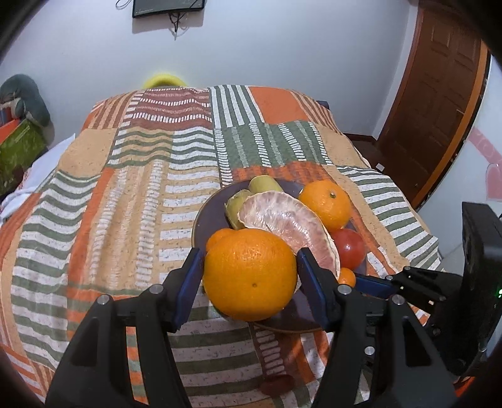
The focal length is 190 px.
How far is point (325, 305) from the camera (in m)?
0.068
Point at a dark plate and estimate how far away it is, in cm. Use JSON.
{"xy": [295, 318], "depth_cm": 13.8}
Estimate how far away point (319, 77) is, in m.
1.167
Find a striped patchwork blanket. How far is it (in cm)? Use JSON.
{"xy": [107, 224], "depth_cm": 16.8}
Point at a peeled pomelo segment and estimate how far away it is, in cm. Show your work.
Position in the image: (278, 213)
Endpoints: (246, 199), (337, 250)
Apparent span = sqrt((337 - 246)**2 + (250 - 199)**2) = 104 px
Actual span ~ 9.0 cm
Distance = focal length * actual span / apparent span = 190 * 9.0 / 104 = 16.4 cm
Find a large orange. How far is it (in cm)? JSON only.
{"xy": [250, 268], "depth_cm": 10.2}
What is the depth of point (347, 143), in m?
0.413
